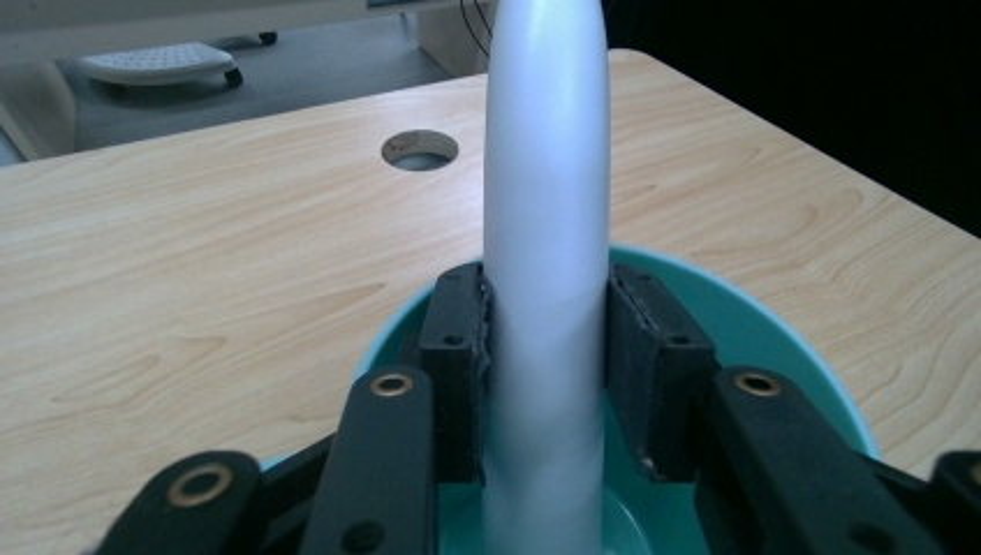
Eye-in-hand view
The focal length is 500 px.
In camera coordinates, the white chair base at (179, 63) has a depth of 152 centimeters.
